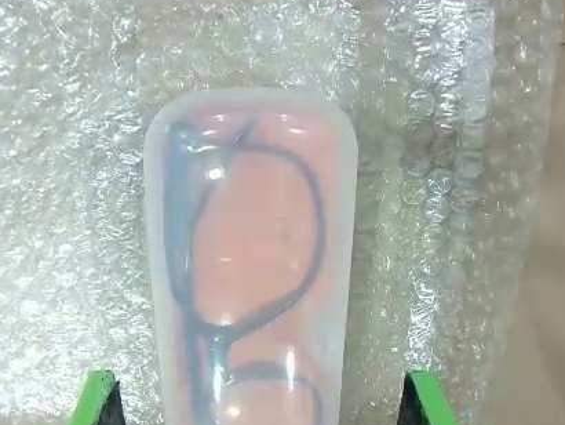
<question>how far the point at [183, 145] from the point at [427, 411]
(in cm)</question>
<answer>9.7 centimetres.</answer>
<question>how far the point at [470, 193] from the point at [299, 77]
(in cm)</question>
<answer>6.5 centimetres.</answer>
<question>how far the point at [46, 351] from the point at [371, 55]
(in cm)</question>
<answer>15.4 centimetres.</answer>
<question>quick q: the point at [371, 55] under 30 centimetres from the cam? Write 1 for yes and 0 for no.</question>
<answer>1</answer>
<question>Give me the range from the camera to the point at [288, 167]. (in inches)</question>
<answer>5.6 inches.</answer>
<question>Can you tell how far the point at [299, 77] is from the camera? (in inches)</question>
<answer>6.0 inches.</answer>
